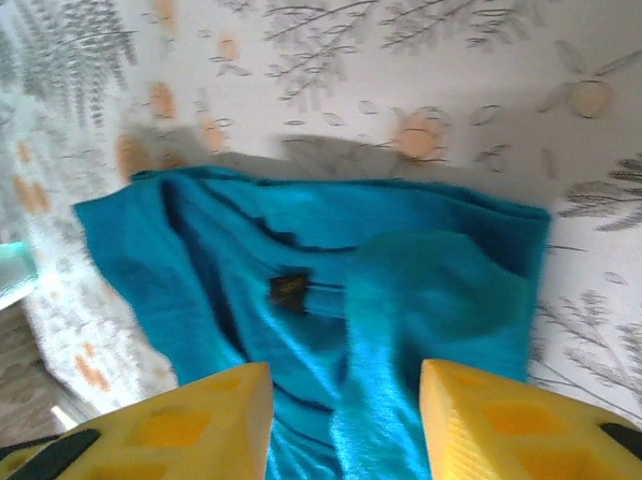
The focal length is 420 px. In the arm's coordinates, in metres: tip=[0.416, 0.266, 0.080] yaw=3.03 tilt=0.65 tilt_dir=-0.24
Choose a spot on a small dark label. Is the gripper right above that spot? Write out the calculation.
Small dark label: at (288, 287)
Going straight down, the gripper lands at: (395, 334)
Offset right in the picture ≈ -0.055 m
Offset up in the picture ≈ -0.011 m (as if seen from straight overhead; perspective puts the point's pixel above the landing spot)
Picture right, in the arm's axes = (cos(yaw), sin(yaw)) = (cos(3.03), sin(3.03)) = (-0.994, 0.111)
Picture up, in the arm's axes = (-sin(yaw), cos(yaw)) = (-0.111, -0.994)
Move = offset right * picture right + offset up * picture up = -0.055 * (-0.994, 0.111) + (-0.011) * (-0.111, -0.994) = (0.056, 0.005) m
Target = tip + move = (0.416, 0.266) + (0.056, 0.005) = (0.472, 0.271) m
Distance to move = sqrt(0.056^2 + 0.005^2) = 0.056 m
Lined up (within 0.02 m)? 0.056 >= 0.02, so no
